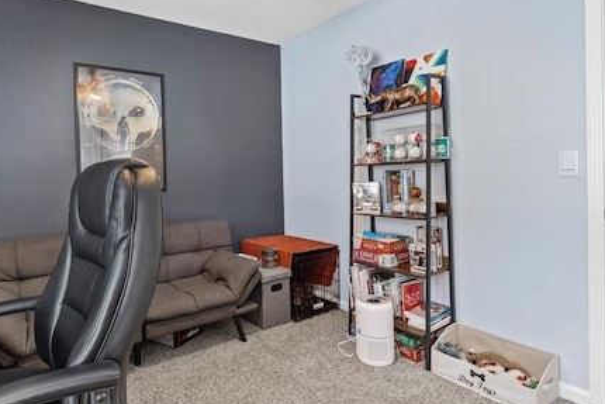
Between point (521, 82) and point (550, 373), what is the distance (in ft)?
5.05

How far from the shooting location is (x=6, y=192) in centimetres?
248

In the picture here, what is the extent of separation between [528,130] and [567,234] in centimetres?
59

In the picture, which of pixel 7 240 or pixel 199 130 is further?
pixel 199 130

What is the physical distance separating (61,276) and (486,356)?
7.71 ft

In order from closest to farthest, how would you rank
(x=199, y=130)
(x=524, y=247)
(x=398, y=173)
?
(x=524, y=247), (x=398, y=173), (x=199, y=130)

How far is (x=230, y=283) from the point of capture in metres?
2.80

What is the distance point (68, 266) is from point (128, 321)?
0.48 metres

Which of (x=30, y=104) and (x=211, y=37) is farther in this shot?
(x=211, y=37)

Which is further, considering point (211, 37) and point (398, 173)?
point (211, 37)

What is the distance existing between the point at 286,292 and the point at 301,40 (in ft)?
7.74

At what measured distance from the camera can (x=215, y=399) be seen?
2.10m

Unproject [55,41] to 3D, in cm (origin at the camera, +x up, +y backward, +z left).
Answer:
(119, -261, 184)

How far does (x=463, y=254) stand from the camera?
260 cm

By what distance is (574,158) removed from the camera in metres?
2.11

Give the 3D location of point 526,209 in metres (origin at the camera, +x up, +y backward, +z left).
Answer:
(-0.03, -2.31, -1.24)

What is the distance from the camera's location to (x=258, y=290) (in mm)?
2984

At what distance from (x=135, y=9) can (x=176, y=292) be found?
224 centimetres

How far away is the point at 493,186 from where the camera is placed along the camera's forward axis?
2.43 meters

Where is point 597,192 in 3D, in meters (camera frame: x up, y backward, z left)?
(0.06, -2.03, -1.41)

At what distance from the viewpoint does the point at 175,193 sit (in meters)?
3.26

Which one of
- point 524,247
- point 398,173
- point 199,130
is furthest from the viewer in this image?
point 199,130

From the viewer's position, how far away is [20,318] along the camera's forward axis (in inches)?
78.4
